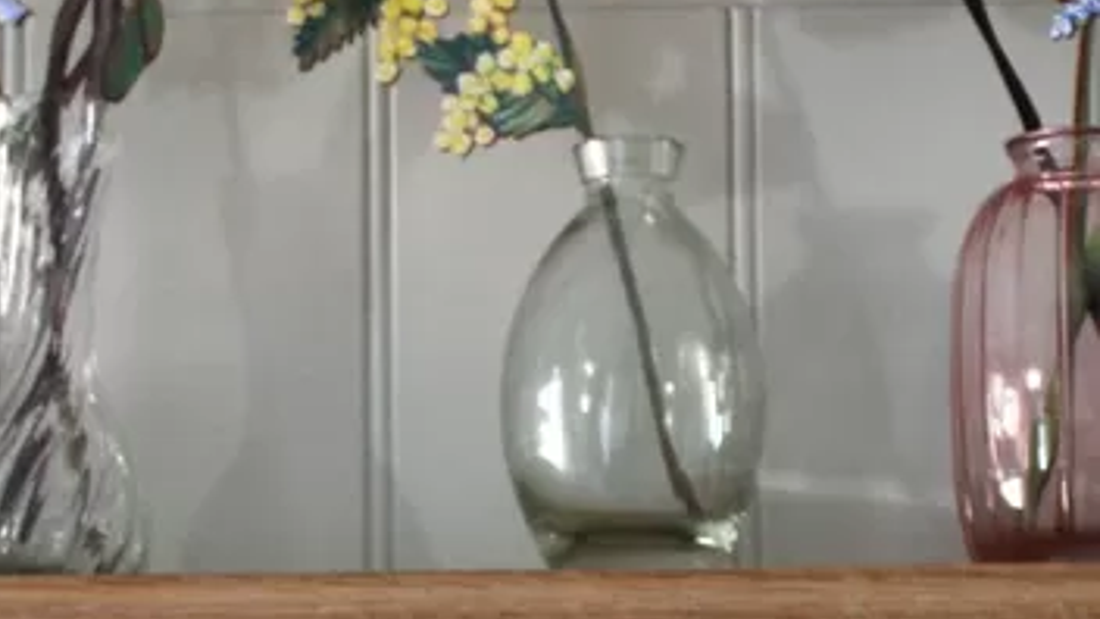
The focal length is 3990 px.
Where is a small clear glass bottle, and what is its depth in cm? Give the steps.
Pixel: (632, 376)
Edges: (626, 139), (639, 564)
Apparent span = sqrt((639 - 626)^2 + (564 - 139)^2) = 425 px
Real span: about 12.9 cm
Distance = focal length * real span / apparent span = 3990 * 12.9 / 425 = 121.1 cm
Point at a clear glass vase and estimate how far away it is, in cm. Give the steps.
Pixel: (42, 370)
Edges: (29, 101), (42, 570)
Apparent span = sqrt((42 - 29)^2 + (570 - 101)^2) = 469 px
Real span: about 14.3 cm
Distance = focal length * real span / apparent span = 3990 * 14.3 / 469 = 121.7 cm
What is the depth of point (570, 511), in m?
1.22
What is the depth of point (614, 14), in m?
1.29
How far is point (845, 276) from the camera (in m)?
1.29
